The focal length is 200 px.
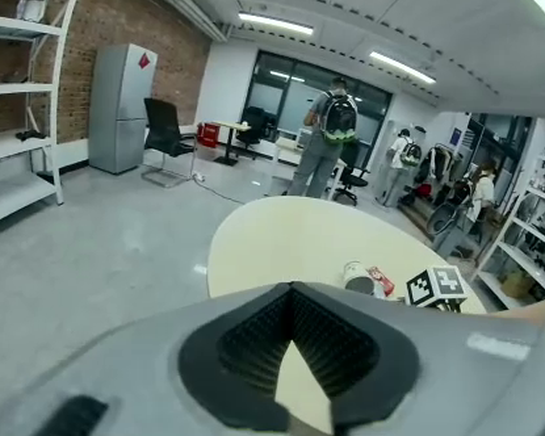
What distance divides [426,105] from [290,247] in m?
5.700

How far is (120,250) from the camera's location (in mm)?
1275

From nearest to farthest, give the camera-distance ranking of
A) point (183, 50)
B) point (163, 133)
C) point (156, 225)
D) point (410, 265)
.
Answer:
1. point (410, 265)
2. point (156, 225)
3. point (163, 133)
4. point (183, 50)

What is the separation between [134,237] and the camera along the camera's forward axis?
4.687 ft

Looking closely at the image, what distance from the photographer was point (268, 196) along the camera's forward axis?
2.848m

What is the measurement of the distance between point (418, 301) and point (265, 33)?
5409mm

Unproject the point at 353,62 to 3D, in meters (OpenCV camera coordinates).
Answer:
(1.917, -3.663, 3.593)

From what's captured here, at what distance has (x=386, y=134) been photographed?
407.4cm

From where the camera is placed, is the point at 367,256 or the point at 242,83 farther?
the point at 242,83

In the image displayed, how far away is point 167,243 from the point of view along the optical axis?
1498mm

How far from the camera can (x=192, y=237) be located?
1.655 metres

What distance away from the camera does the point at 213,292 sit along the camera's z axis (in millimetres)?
398

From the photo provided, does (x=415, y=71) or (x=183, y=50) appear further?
(x=183, y=50)

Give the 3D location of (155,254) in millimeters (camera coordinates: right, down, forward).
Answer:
(-856, 282, 1369)

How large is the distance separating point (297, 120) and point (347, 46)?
2.100 metres

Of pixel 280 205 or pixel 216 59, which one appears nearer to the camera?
pixel 280 205

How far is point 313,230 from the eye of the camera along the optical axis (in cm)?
73.7

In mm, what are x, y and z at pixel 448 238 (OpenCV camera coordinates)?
(2334, 354, 2115)

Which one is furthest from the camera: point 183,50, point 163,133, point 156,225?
point 183,50

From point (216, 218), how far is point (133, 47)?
6.845 feet

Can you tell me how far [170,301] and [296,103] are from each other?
15.991 feet

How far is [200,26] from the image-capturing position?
283.0 cm

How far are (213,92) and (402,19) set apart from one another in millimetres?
4343
